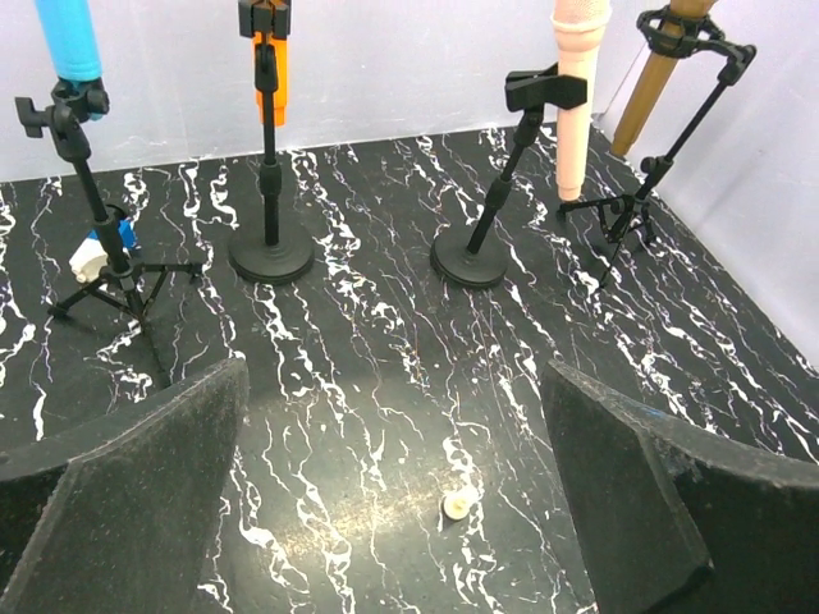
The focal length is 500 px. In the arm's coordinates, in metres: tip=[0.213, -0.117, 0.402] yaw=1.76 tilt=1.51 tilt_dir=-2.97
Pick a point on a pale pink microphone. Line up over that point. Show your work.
Pale pink microphone: at (579, 19)
Going straight down, the gripper lands at: (312, 576)
Error right in the picture ≈ 0.165 m
Error up in the picture ≈ 0.381 m
Picture right, in the arm's axes = (cos(yaw), sin(yaw)) = (cos(1.76), sin(1.76)) = (-0.188, 0.982)
Picture up, in the arm's axes = (-sin(yaw), cos(yaw)) = (-0.982, -0.188)
Move = error right × picture right + error up × picture up = 0.165 × (-0.188, 0.982) + 0.381 × (-0.982, -0.188) = (-0.405, 0.090) m
Target = tip + move = (0.213, -0.117) + (-0.405, 0.090) = (-0.192, -0.027) m
Distance to move = √((-0.405)² + 0.090²) = 0.415 m
Lined up before the move (within 0.02 m)? 0.415 ≥ 0.02, so no
